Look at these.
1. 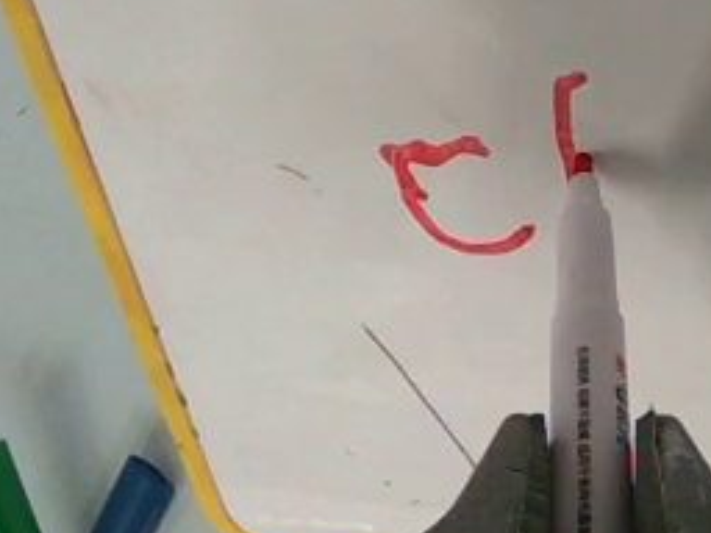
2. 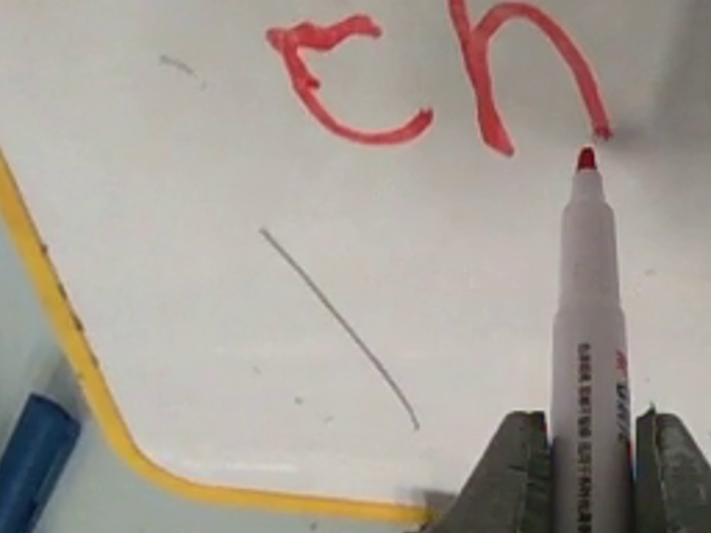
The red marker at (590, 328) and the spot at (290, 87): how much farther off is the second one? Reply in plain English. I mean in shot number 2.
From the viewpoint, the spot at (290, 87) is farther than the red marker at (590, 328) by approximately 58 mm.
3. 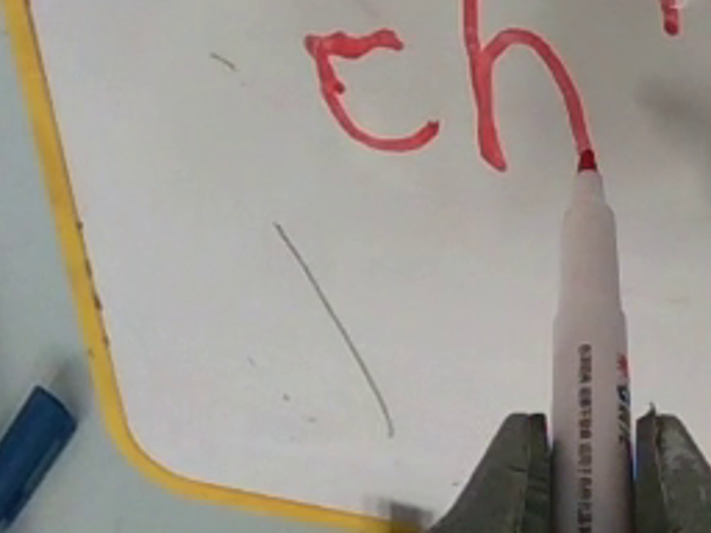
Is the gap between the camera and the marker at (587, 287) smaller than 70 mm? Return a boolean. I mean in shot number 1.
false
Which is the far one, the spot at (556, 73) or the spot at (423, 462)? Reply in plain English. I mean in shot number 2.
Between the spot at (423, 462) and the spot at (556, 73), the one that lies farther from the camera is the spot at (423, 462).
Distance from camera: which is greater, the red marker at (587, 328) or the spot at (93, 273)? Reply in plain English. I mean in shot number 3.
Comparing the red marker at (587, 328) with the spot at (93, 273), the object at greater depth is the spot at (93, 273).
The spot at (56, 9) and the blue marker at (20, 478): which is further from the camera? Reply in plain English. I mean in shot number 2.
Of the spot at (56, 9) and the blue marker at (20, 478), the one with the larger depth is the blue marker at (20, 478).
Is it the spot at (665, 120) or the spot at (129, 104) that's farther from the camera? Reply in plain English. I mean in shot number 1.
In terms of distance to the camera, between the spot at (665, 120) and the spot at (129, 104) the larger belongs to the spot at (129, 104).
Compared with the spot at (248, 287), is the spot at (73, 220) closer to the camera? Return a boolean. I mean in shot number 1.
false
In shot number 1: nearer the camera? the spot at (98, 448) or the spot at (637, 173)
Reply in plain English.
Between the spot at (98, 448) and the spot at (637, 173), the one more in the foreground is the spot at (637, 173).
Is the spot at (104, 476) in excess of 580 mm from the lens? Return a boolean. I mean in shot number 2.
false
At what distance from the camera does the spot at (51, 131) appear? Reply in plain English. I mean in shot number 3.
Seen from the camera, the spot at (51, 131) lies at a depth of 260 mm.
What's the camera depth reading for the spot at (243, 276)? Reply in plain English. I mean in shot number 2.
The depth of the spot at (243, 276) is 233 mm.
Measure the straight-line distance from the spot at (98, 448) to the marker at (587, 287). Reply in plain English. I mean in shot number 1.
The Euclidean distance from the spot at (98, 448) to the marker at (587, 287) measures 214 mm.
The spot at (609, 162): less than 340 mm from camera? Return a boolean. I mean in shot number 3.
true
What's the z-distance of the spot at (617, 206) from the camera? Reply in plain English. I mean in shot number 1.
Along the camera's viewing axis, the spot at (617, 206) is 188 mm out.
